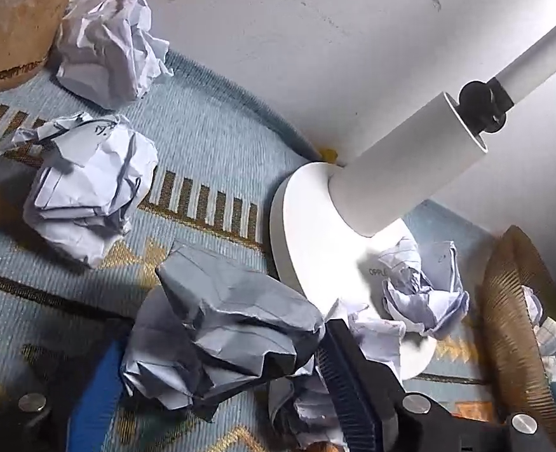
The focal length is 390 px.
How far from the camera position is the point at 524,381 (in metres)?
0.266

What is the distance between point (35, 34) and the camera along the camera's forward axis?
14.2cm

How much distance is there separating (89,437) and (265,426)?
0.105m

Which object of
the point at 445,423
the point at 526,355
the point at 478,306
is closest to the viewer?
the point at 445,423

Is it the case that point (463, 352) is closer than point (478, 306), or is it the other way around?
point (463, 352)

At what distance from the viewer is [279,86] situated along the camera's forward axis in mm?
261

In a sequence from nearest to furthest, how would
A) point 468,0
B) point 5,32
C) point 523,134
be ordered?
point 5,32, point 468,0, point 523,134

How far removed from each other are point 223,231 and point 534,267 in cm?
45.9

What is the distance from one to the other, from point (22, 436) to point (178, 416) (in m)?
0.088

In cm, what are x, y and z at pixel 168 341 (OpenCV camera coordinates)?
(-3.1, 3.3, 10.6)

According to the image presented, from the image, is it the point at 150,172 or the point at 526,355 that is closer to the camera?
the point at 150,172

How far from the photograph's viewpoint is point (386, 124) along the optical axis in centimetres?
29.1

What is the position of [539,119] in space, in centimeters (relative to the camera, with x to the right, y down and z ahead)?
(24.4, -9.4, 29.1)

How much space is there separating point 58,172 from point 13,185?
46mm

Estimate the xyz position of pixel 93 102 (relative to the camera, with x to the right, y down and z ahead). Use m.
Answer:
(-0.099, -0.068, 0.189)

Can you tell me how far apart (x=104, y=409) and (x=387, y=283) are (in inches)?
7.07

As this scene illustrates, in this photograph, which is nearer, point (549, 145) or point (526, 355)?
point (526, 355)

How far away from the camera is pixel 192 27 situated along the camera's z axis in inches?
8.60

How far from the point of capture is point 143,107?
8.34 inches

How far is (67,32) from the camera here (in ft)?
0.530

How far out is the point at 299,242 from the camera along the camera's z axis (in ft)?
0.697

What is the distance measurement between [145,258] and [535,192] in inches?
16.18

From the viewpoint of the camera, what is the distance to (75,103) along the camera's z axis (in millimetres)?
181
